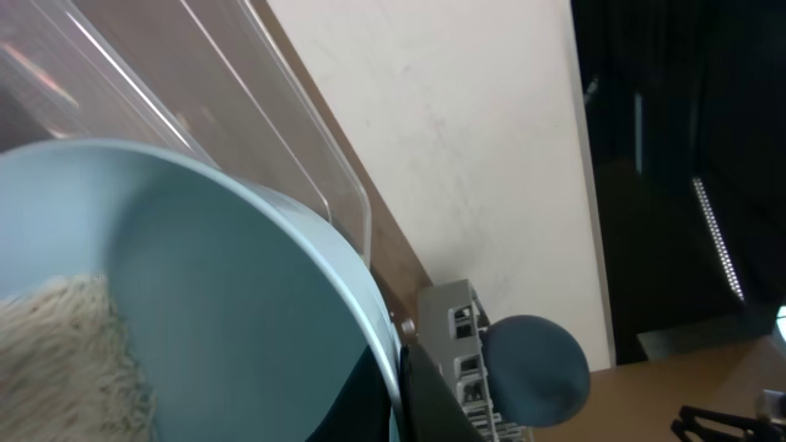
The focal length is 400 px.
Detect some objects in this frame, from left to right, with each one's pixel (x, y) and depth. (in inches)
clear plastic container: [206, 81]; 10.6 in
gray power strip: [452, 317]; 27.0 in
dark blue ball: [539, 373]; 25.0 in

